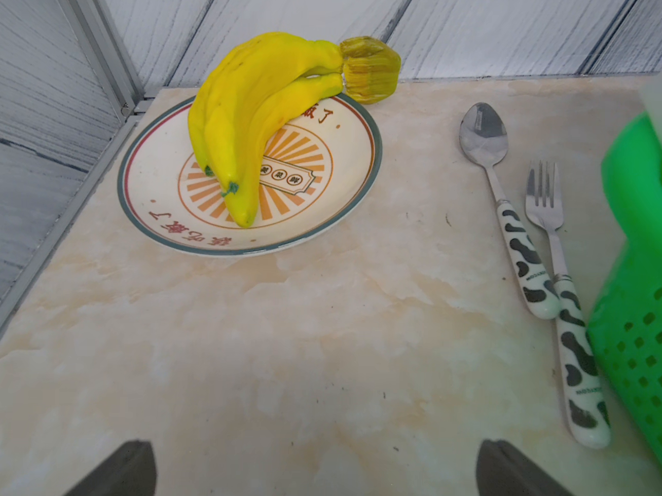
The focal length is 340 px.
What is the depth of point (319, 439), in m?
0.162
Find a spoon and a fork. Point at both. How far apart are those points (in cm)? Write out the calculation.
Spoon: at (482, 128), depth ≈ 26.7 cm
Fork: at (585, 406), depth ≈ 15.7 cm
Difference in the image plane ≈ 15.6 cm
Depth difference = 26.7 − 15.7 = 11.0 cm
Distance = √(difference in the image plane² + depth difference²) = √(15.6² + 11.0²) = 19.1 cm
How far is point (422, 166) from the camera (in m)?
0.268
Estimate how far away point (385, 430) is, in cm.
16.2
